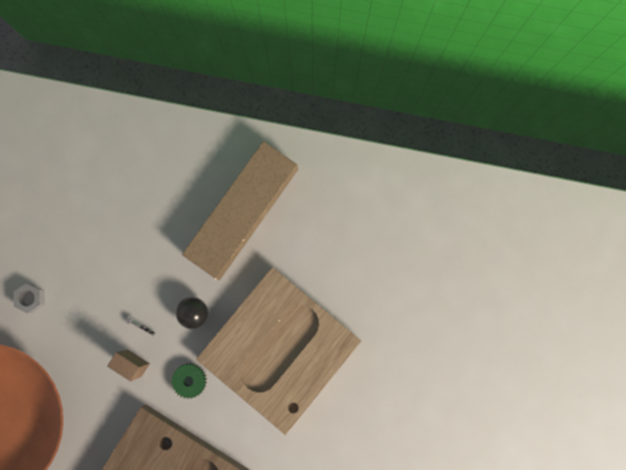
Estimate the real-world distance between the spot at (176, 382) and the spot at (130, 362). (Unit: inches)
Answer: 3 in
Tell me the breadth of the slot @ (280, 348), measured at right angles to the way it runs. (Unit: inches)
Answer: 2 in
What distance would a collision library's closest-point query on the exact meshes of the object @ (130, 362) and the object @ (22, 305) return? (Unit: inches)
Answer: 5 in
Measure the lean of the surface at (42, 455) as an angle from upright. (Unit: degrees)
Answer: 46 degrees
